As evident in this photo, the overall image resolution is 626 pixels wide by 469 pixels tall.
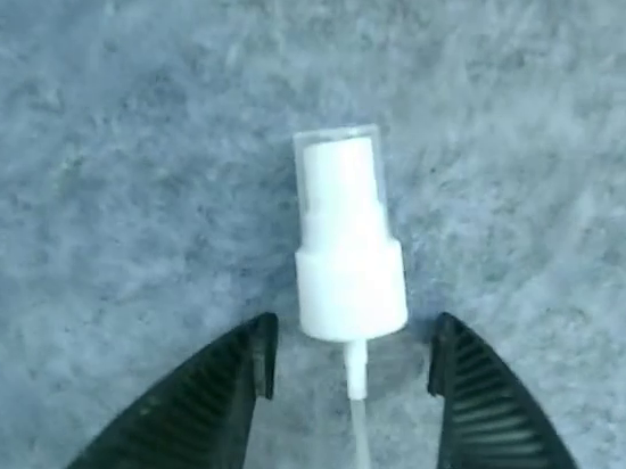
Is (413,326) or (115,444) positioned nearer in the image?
(115,444)

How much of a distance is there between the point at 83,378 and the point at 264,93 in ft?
0.266

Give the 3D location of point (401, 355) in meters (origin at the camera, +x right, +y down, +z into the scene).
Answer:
(0.021, 0.029, 0.123)

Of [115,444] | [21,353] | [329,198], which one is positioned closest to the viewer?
[115,444]

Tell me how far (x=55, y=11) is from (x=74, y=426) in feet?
0.318

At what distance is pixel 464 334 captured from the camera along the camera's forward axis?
4.42 inches

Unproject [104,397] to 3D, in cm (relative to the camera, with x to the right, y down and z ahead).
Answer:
(-5.1, 4.0, 12.7)

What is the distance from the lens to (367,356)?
0.390 feet

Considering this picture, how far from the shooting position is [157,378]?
0.126m

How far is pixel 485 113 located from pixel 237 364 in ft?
0.242

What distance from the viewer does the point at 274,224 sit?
0.116 meters

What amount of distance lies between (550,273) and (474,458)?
53 mm

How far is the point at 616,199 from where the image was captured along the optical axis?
114mm

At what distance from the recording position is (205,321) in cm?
12.2

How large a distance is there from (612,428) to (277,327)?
87 millimetres

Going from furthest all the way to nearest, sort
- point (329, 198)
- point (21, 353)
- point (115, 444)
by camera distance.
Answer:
point (21, 353) > point (329, 198) > point (115, 444)

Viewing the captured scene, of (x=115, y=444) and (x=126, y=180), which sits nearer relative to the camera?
(x=115, y=444)

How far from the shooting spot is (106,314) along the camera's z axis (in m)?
0.122

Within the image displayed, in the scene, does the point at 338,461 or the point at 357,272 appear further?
the point at 338,461

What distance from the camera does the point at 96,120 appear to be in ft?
0.366

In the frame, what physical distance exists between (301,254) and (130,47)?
0.184 feet

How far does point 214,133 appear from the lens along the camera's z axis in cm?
11.2

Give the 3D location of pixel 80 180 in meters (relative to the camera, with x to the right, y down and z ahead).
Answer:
(-0.052, -0.012, 0.114)
